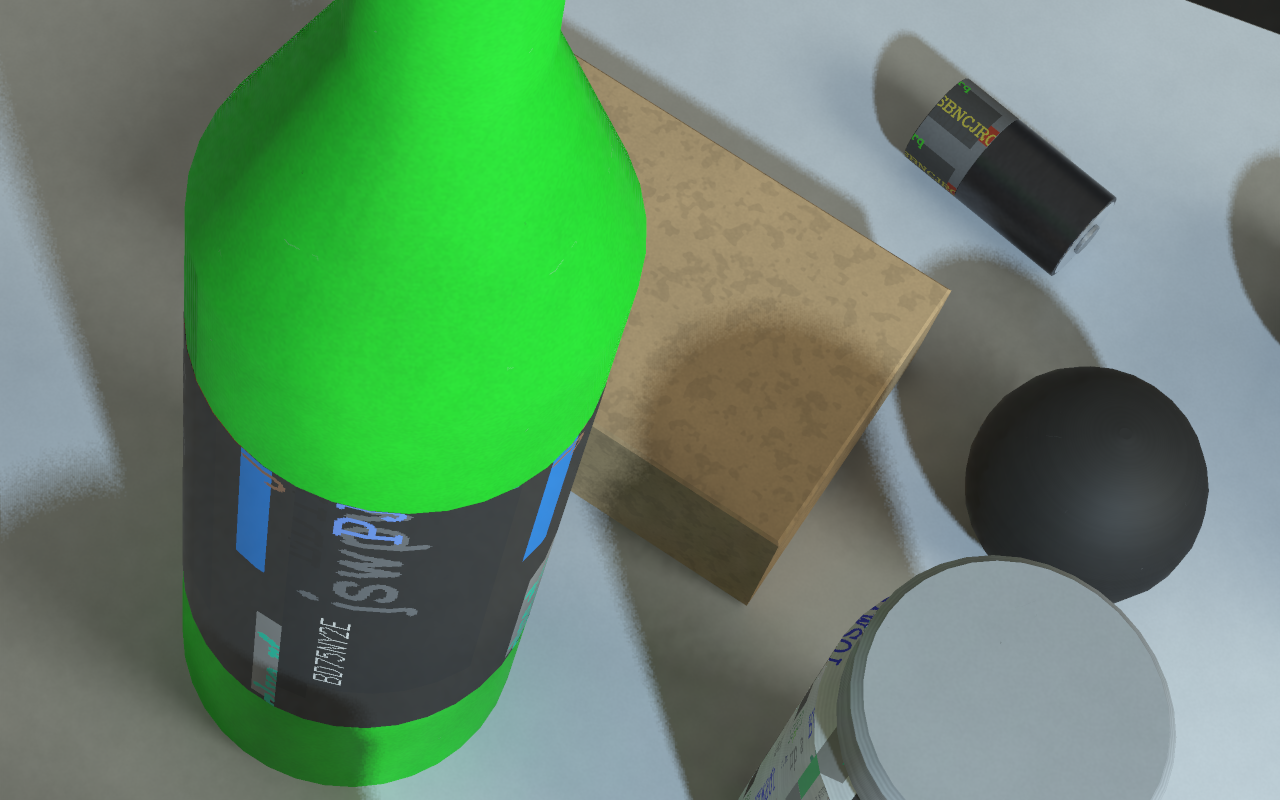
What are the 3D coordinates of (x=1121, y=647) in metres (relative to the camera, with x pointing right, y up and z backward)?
(0.092, -0.047, -0.474)

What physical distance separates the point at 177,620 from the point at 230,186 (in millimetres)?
202

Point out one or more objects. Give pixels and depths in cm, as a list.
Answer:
- battery (1009, 176): 63.1 cm

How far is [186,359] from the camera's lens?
1.425ft

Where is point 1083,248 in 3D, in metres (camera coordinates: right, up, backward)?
(0.115, 0.039, -0.642)

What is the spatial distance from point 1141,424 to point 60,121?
0.275 m

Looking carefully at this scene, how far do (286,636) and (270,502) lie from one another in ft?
0.186

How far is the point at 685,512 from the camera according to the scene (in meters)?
0.572

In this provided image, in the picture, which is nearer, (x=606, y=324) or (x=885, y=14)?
(x=606, y=324)

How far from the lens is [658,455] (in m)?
0.564

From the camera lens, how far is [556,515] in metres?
0.472

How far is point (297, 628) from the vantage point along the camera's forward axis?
47.7 centimetres

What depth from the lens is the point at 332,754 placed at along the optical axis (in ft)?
1.758

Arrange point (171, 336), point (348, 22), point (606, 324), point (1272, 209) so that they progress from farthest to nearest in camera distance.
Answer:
point (1272, 209) → point (171, 336) → point (606, 324) → point (348, 22)

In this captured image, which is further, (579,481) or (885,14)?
(885,14)

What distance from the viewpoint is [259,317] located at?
1.274 feet

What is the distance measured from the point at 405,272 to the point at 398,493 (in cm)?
5.6

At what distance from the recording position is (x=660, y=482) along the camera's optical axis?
567 millimetres
